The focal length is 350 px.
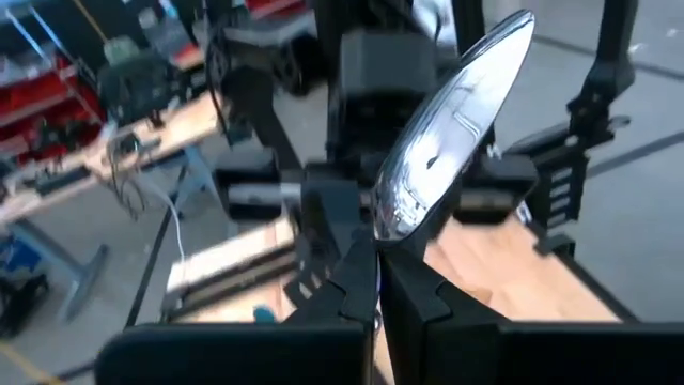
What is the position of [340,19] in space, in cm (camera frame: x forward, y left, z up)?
(20.4, 0.3, 10.4)

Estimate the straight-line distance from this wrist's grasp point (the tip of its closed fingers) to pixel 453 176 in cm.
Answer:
3.4

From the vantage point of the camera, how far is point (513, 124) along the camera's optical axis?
93.00 inches

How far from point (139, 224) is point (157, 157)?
1463 mm

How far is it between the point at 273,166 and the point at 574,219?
865mm

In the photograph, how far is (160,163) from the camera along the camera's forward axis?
100.19 inches

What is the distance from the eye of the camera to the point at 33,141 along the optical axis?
87.51 inches

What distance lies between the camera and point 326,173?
188 millimetres

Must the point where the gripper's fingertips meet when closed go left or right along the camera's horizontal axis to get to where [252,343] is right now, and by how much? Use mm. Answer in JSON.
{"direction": "left", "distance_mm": 19}

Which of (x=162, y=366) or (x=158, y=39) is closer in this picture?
(x=162, y=366)

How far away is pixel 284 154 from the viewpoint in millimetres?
583

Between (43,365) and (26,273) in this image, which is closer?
(43,365)

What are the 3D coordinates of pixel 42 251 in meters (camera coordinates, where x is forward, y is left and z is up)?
(2.370, 2.097, -0.387)

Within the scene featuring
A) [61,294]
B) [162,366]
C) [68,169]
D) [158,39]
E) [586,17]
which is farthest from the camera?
[158,39]

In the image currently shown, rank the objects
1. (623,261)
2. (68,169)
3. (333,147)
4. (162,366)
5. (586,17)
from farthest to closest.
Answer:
1. (586,17)
2. (68,169)
3. (623,261)
4. (333,147)
5. (162,366)

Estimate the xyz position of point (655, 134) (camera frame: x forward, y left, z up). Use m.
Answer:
(1.823, -1.654, 0.329)

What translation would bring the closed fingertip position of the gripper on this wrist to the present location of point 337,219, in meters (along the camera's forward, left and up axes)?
(0.068, 0.014, 0.007)

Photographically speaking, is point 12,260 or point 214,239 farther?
point 12,260

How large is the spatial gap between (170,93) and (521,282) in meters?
2.515

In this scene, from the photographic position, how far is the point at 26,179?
2098mm

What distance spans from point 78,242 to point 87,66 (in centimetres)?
244.6

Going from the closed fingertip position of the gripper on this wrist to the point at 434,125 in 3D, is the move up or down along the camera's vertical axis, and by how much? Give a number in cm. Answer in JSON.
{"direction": "up", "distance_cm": 4.0}

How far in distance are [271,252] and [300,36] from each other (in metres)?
0.577

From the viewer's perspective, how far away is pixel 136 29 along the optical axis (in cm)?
425.5

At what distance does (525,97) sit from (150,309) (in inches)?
116.64

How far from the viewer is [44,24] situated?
3897 mm

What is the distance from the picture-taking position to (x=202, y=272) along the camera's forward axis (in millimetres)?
814
